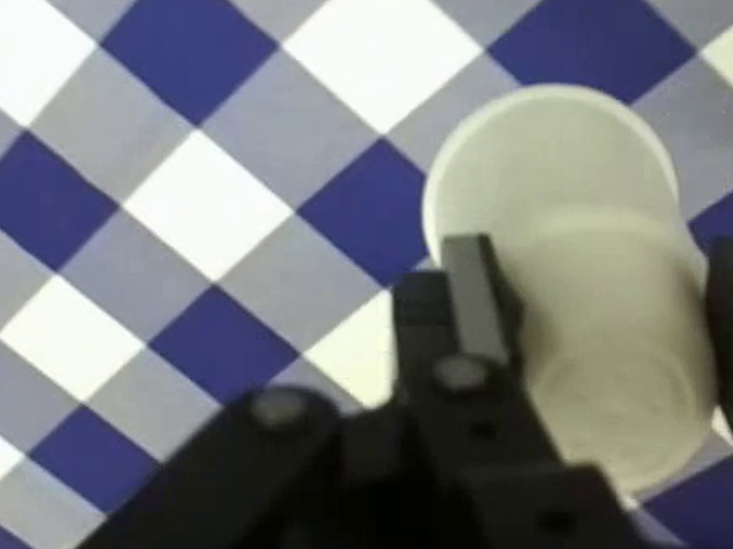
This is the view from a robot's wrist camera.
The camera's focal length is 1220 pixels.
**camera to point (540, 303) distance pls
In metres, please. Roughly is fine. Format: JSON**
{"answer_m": 0.17}

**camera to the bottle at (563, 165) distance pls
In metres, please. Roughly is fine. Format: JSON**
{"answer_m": 0.19}

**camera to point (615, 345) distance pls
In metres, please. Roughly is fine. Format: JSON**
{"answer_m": 0.16}

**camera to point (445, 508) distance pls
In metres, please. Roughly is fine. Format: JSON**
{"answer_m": 0.11}

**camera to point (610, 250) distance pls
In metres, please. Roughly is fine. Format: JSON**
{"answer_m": 0.17}

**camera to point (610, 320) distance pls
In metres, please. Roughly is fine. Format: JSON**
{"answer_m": 0.16}

